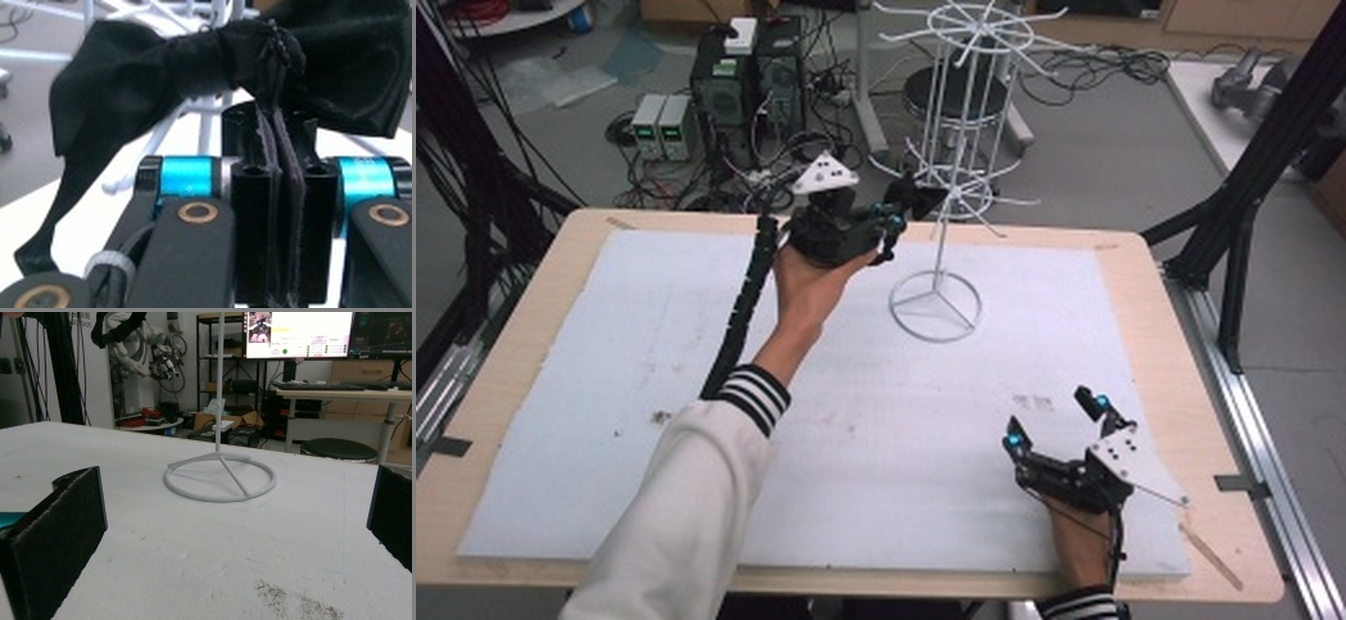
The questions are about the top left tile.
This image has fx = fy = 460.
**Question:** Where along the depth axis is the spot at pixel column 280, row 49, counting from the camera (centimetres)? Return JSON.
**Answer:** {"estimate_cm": 9.7}

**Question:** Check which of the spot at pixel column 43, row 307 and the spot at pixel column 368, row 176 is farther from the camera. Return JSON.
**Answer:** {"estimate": "spot at pixel column 368, row 176"}

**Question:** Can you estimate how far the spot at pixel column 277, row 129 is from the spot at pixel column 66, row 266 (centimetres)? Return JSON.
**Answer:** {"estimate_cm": 28.3}

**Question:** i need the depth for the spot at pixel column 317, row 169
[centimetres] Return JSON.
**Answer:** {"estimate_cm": 8.5}

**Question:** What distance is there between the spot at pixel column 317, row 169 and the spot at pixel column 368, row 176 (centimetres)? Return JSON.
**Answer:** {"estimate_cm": 0.9}

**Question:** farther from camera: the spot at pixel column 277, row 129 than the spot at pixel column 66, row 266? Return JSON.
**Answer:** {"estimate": false}

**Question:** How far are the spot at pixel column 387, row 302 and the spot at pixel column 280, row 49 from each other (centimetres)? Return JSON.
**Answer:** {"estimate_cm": 5.6}

